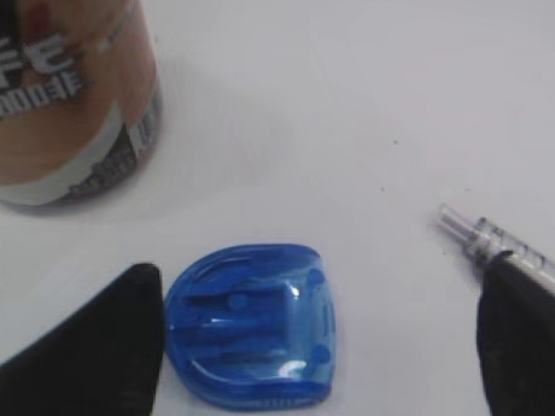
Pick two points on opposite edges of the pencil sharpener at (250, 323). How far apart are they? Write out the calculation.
Actual size ≈ 3.8 cm
Edges: (250, 245), (250, 410)
Apparent size = 410 − 245 = 165 px
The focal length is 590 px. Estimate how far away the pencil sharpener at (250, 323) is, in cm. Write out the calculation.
Distance = focal length × actual size / apparent size = 590 × 3.8 / 165 = 13.6 cm
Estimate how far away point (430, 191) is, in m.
0.179
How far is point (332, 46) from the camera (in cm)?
20.6
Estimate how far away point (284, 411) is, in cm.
14.4
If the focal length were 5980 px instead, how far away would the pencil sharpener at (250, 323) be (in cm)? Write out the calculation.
Distance = focal length × actual size / apparent size = 5980 × 3.8 / 165 = 137.7 cm
